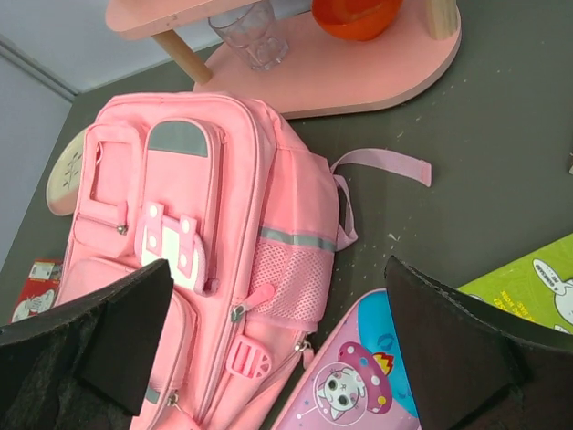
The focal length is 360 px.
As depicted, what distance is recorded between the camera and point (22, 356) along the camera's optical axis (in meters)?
0.06

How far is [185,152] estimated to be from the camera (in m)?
0.35

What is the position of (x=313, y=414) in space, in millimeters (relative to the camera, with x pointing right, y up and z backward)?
(22, -164, -292)

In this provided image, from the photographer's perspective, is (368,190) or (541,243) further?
(368,190)

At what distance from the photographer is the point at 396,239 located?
0.36 meters

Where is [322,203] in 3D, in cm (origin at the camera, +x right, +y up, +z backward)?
(3.4, 1.1, -33.7)

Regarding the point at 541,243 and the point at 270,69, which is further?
the point at 270,69

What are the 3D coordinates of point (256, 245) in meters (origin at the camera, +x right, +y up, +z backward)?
(-0.027, -0.028, -0.327)

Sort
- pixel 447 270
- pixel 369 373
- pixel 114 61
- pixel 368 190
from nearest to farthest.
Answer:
pixel 369 373
pixel 447 270
pixel 368 190
pixel 114 61

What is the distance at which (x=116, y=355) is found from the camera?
0.10 meters

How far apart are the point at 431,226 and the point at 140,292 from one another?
30.0cm

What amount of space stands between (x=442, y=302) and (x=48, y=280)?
2.171ft

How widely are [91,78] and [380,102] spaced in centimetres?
75.7

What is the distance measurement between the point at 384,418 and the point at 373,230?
0.17 m

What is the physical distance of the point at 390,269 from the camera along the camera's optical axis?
0.14m

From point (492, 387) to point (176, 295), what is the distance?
0.31m

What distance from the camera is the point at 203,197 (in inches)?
12.84

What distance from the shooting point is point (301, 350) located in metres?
0.33

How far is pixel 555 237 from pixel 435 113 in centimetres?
17.7

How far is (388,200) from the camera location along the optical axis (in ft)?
1.25

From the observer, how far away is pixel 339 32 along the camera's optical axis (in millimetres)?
424

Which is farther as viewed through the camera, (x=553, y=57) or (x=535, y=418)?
(x=553, y=57)

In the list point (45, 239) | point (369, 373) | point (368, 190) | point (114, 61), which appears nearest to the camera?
point (369, 373)
